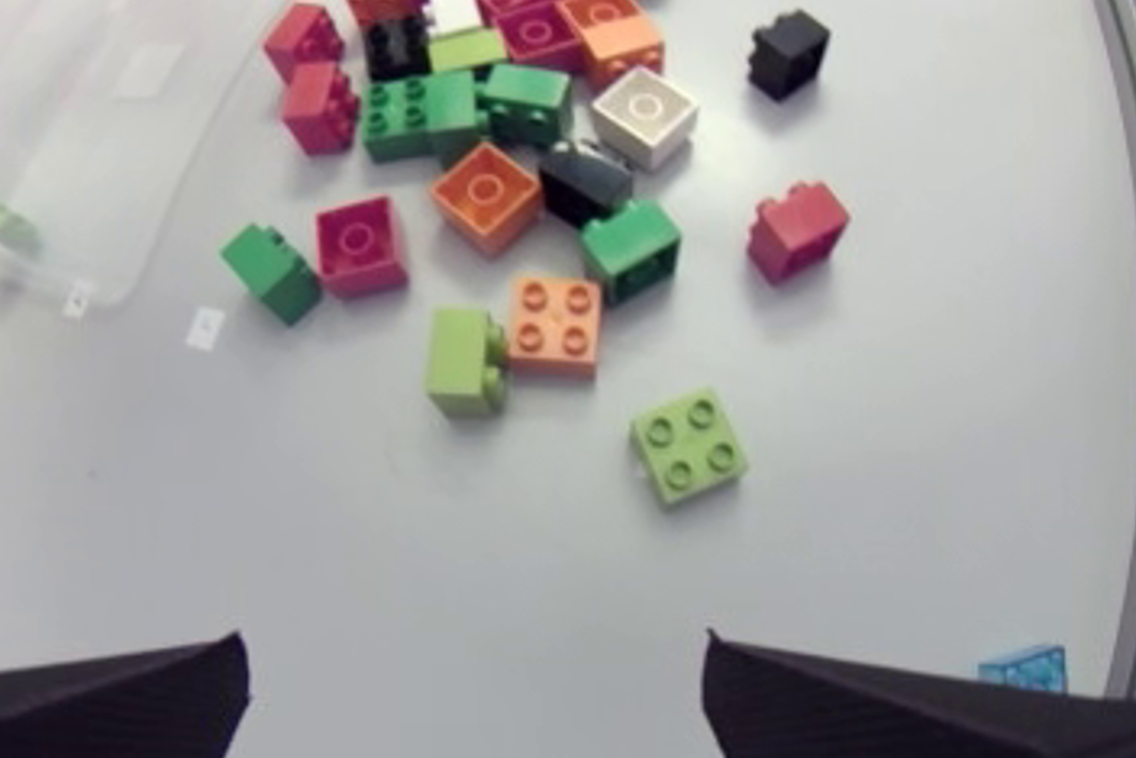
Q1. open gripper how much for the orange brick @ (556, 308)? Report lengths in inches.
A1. 1.2 in.

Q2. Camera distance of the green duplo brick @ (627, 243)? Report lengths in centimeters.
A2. 24.4 cm.

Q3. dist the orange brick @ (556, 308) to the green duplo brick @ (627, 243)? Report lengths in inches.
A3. 1.4 in.

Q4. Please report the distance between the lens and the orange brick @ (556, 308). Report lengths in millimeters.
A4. 257 mm.

